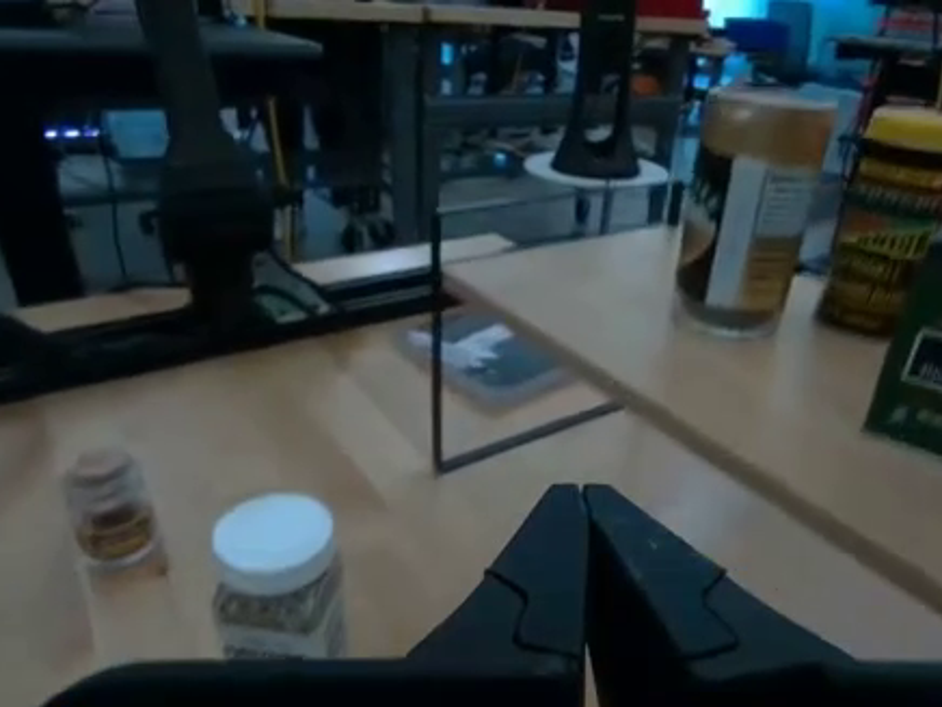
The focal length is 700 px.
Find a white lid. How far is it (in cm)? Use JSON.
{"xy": [273, 537], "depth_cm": 26.7}
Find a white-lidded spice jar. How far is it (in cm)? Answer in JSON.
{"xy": [277, 602], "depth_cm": 26.3}
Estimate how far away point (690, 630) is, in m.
0.062
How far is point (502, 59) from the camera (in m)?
2.904
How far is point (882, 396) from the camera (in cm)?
27.3
